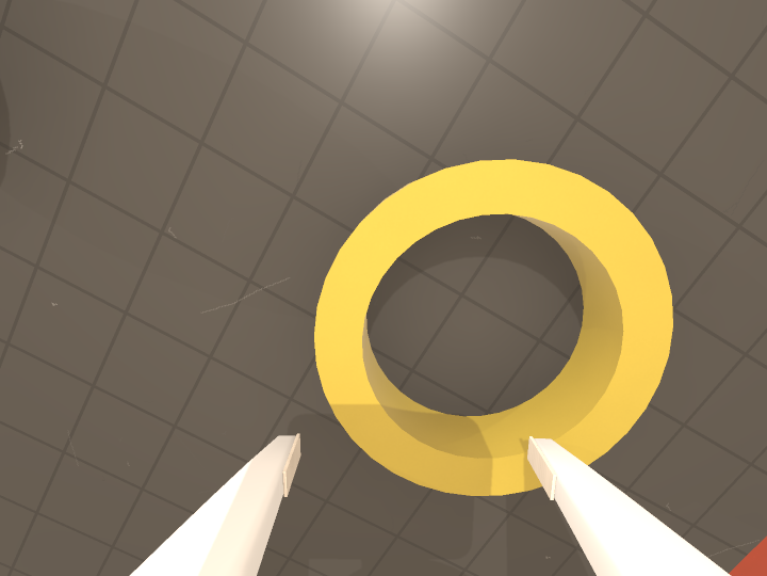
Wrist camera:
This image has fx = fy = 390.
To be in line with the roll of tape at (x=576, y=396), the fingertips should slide 54 millimeters to the right.
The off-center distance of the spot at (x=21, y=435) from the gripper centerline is 149 millimeters to the left.
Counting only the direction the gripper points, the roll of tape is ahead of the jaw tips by 11 millimeters.
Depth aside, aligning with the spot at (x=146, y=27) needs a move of 81 millimeters to the left and 124 millimeters up.
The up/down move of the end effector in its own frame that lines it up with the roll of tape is 11 millimeters up.
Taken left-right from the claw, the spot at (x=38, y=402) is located 140 millimeters to the left.
